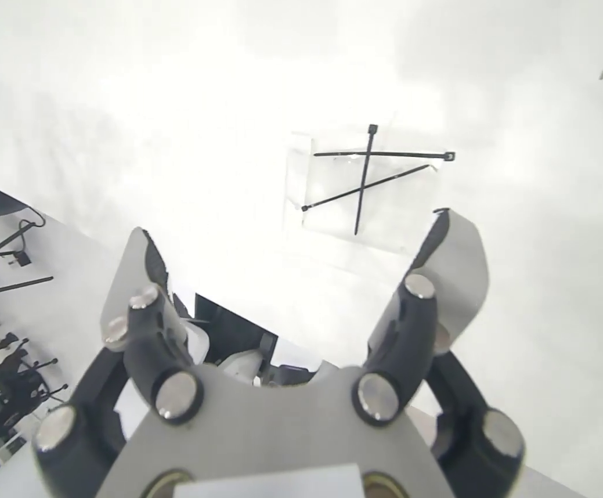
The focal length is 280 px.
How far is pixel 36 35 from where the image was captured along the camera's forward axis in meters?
0.241

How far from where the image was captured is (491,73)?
0.473 ft

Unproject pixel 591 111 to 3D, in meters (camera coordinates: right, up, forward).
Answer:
(0.155, 0.075, 0.139)

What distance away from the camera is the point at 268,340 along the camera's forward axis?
882mm

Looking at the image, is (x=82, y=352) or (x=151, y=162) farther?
(x=82, y=352)

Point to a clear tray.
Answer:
[298, 156]

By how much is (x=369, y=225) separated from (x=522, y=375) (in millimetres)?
169

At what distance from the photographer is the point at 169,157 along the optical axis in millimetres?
253

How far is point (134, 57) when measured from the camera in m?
0.214

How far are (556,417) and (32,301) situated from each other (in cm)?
350.3

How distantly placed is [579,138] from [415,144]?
8.2cm

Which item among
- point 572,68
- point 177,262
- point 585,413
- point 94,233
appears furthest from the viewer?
point 94,233

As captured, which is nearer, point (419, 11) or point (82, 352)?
point (419, 11)

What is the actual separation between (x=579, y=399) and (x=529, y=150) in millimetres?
199

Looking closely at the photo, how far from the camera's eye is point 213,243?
0.285 meters

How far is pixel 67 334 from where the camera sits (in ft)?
8.005

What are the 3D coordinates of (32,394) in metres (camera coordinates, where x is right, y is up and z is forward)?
(-3.103, -1.669, 3.050)

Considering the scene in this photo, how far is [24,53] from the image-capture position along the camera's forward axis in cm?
25.9
